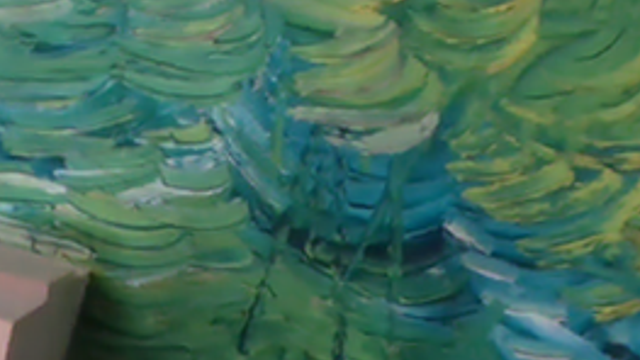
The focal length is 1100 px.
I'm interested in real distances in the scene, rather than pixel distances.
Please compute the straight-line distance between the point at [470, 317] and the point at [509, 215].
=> 0.044 metres
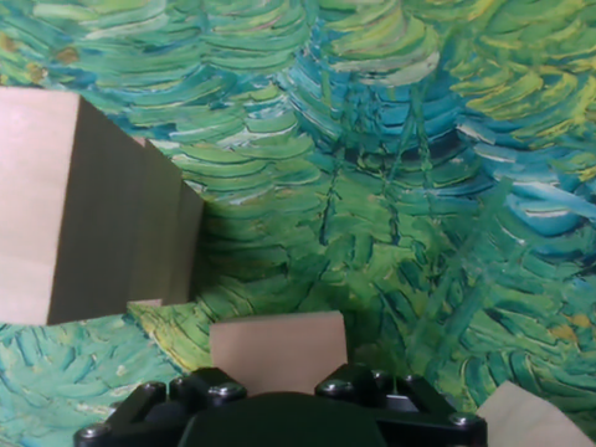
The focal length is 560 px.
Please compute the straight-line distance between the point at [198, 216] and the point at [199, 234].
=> 0.014 metres
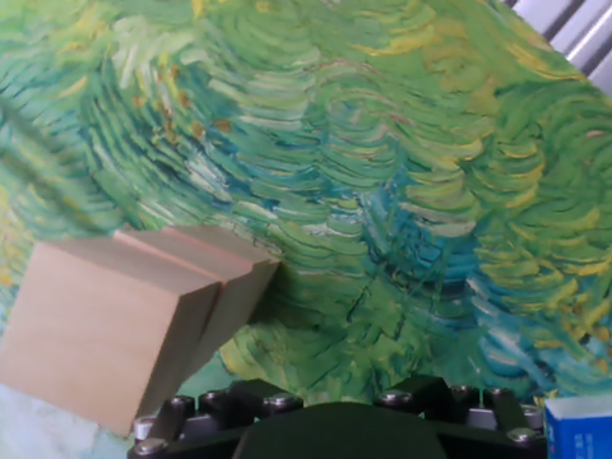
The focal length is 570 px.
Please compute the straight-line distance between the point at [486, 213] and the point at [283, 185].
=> 0.157 metres
